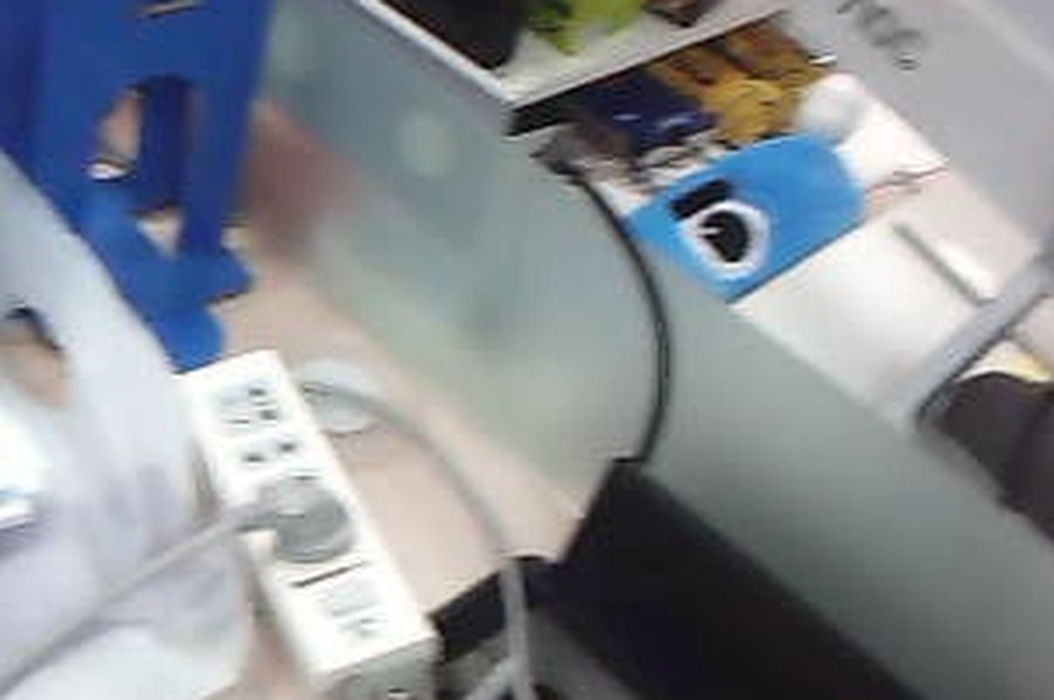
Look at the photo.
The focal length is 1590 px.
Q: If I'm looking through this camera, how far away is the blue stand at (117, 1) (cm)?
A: 75.3
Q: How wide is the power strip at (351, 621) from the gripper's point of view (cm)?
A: 5.7
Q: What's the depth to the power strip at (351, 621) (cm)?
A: 69.6
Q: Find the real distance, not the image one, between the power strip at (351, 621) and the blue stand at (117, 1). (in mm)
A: 313
